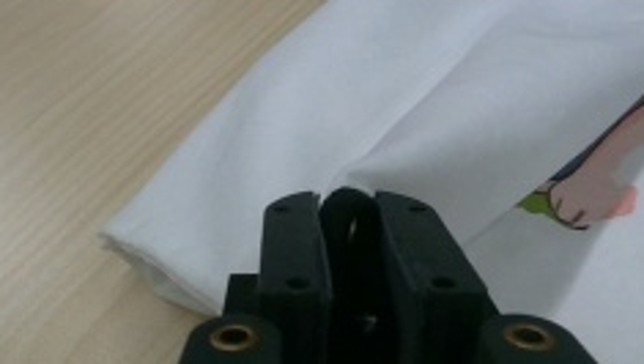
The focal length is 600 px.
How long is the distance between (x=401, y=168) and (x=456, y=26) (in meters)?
0.099

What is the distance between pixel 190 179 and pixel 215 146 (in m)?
0.015

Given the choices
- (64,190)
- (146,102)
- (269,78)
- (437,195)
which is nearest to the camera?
(437,195)

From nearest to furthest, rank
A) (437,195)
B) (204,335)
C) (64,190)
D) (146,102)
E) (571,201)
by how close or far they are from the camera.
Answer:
1. (204,335)
2. (437,195)
3. (571,201)
4. (64,190)
5. (146,102)

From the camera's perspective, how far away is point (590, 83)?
0.567ft

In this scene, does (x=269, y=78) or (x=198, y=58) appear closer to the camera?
(x=269, y=78)

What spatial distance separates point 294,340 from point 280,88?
0.140 meters

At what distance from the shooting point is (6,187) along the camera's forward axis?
0.240m

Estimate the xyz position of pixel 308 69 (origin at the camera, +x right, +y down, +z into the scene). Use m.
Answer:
(-0.005, -0.039, 0.211)

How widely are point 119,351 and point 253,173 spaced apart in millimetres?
68

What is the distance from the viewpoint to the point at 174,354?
0.568ft

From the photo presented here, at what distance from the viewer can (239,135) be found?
0.196m

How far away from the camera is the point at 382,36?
0.724 ft

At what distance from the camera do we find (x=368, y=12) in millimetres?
228

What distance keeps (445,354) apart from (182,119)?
19.0cm

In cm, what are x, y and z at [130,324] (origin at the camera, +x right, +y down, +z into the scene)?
(-6.1, 4.5, 18.3)

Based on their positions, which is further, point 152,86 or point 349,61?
point 152,86

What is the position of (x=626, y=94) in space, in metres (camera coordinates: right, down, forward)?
(0.089, -0.026, 0.178)

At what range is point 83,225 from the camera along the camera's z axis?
0.216 metres

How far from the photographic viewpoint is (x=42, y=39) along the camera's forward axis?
315mm

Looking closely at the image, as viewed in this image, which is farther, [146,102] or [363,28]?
[146,102]

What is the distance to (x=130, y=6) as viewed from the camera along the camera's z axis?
0.320 metres

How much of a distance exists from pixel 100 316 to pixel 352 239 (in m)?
0.112
